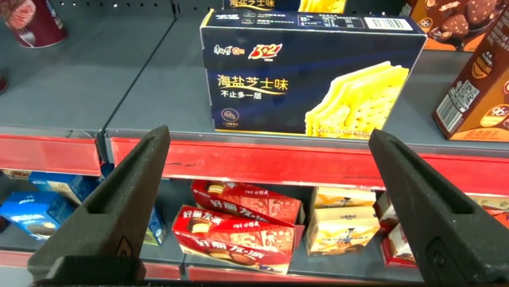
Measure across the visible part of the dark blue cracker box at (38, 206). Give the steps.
Real span ≈ 8.7 cm
Edge pixels: (23, 229), (48, 192)
Span in pixels = sqrt((48 - 23)^2 + (229 - 192)^2) = 45 px
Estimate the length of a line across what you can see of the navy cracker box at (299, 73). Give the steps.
Real span ≈ 15.1 cm
Edge pixels: (206, 68), (405, 79)
Span in pixels = sqrt((405 - 206)^2 + (79 - 68)^2) = 199 px
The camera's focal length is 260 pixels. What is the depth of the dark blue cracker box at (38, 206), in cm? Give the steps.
Depth = focal length * real span / span in pixels = 260 * 8.7 / 45 = 50.3 cm
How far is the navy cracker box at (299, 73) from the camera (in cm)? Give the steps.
Depth = focal length * real span / span in pixels = 260 * 15.1 / 199 = 19.7 cm
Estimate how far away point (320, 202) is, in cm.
51.2
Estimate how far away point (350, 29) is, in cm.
17.6
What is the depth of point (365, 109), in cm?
21.6
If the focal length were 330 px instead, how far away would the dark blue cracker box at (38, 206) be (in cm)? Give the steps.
Depth = focal length * real span / span in pixels = 330 * 8.7 / 45 = 63.8 cm
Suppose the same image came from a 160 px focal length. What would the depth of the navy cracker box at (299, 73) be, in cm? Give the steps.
Depth = focal length * real span / span in pixels = 160 * 15.1 / 199 = 12.1 cm
